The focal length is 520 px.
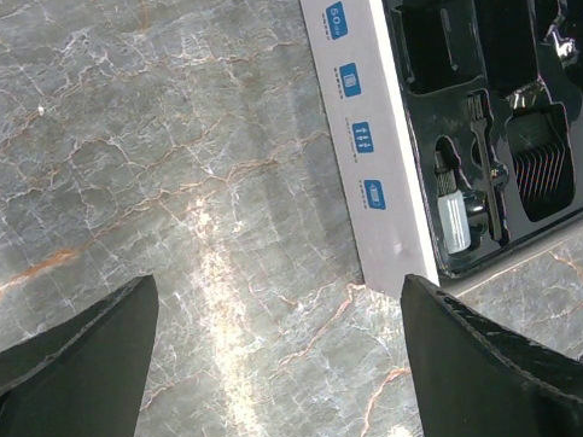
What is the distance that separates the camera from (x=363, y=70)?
0.805 feet

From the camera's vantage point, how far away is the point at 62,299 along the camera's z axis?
234 millimetres

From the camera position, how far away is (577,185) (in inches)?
12.41

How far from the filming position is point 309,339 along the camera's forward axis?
29.6cm

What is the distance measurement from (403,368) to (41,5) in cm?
27.9

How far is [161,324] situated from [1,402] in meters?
0.19

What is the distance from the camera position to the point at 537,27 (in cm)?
29.4

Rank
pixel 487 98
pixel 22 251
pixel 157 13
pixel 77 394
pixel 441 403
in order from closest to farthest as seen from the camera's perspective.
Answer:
pixel 77 394 < pixel 441 403 < pixel 22 251 < pixel 157 13 < pixel 487 98

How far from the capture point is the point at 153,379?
255mm

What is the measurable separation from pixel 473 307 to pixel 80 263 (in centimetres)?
25.3

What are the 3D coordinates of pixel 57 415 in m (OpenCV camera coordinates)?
(-0.037, 0.031, 0.081)

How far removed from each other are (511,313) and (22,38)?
0.34 meters

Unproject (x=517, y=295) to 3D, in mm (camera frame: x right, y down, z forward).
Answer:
(162, 55, 374)

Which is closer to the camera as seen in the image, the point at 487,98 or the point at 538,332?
the point at 487,98

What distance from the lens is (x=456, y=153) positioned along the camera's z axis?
267 mm

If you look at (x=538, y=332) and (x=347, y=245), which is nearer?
(x=347, y=245)

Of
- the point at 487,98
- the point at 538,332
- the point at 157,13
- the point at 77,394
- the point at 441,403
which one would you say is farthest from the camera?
the point at 538,332

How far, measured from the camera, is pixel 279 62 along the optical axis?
27.7cm

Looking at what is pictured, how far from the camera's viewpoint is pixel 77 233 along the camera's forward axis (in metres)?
0.23

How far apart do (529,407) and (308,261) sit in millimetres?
220

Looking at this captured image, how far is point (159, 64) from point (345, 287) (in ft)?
0.52

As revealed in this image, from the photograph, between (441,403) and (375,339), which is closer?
(441,403)

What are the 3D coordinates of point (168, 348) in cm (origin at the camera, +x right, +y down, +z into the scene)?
(-6.1, 6.4, 25.8)
